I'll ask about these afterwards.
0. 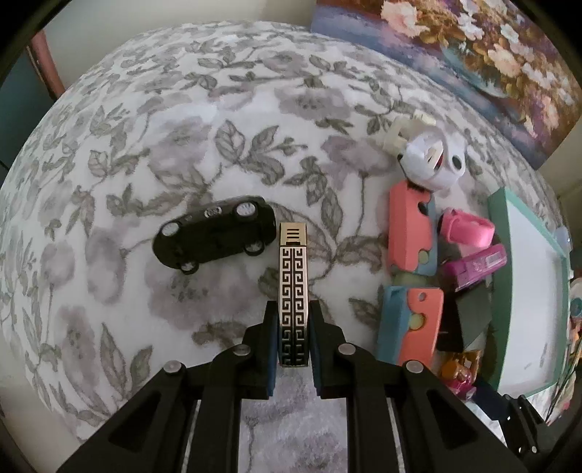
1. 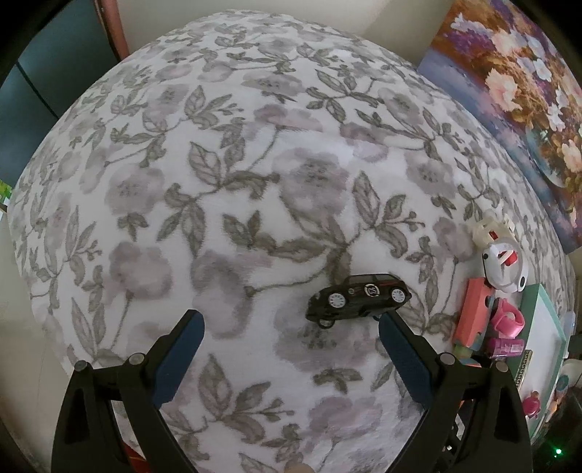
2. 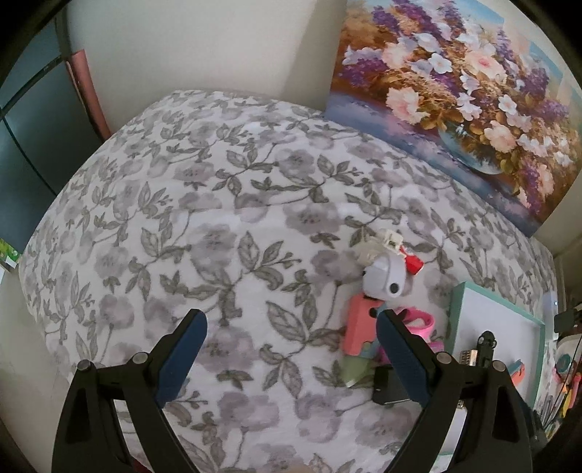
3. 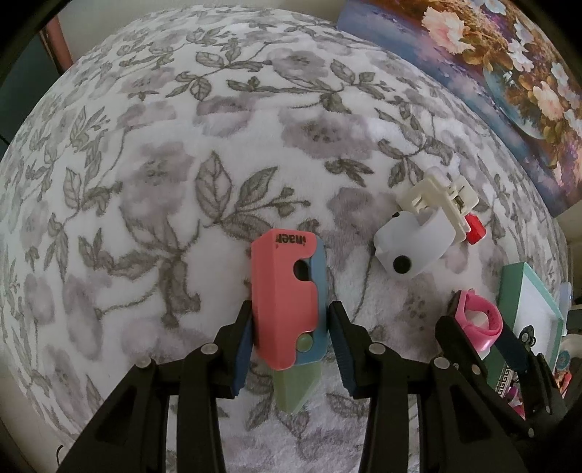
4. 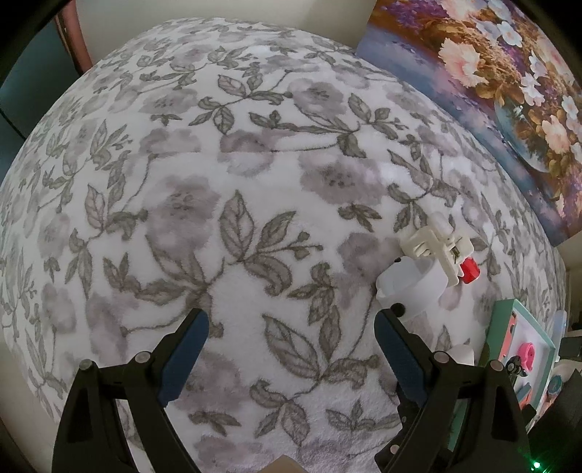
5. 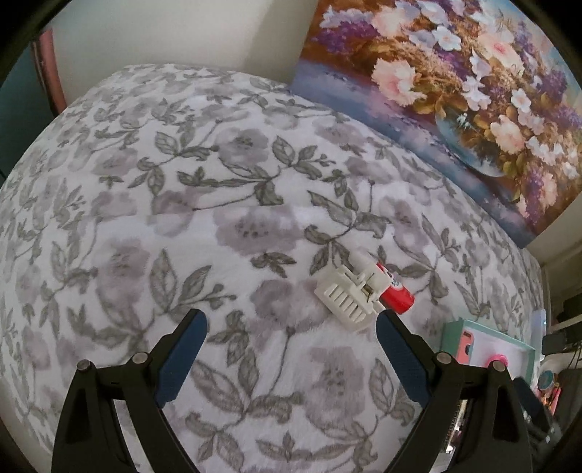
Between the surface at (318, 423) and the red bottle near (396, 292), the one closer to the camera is the surface at (318, 423).
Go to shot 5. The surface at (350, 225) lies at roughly 0.221 metres from the camera.
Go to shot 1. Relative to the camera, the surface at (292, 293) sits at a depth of 0.161 metres.
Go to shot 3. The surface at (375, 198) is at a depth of 0.152 metres.
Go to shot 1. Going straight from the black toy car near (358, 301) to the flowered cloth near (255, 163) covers 0.139 metres.
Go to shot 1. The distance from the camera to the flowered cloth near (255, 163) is 0.182 metres.
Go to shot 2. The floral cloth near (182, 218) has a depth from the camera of 0.289 metres.
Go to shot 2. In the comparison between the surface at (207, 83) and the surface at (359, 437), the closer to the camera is the surface at (359, 437).
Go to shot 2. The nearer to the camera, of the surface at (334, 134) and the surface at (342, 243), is the surface at (342, 243).
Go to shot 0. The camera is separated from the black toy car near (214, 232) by 0.118 metres.
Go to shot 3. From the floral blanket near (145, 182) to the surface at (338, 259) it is 0.146 metres.
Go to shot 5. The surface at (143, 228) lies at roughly 0.178 metres from the camera.
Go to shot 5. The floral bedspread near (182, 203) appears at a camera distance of 0.197 metres.
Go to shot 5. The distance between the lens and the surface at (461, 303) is 0.212 metres.
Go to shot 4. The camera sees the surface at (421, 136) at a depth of 0.212 metres.
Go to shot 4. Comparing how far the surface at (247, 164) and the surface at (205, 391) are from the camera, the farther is the surface at (247, 164).
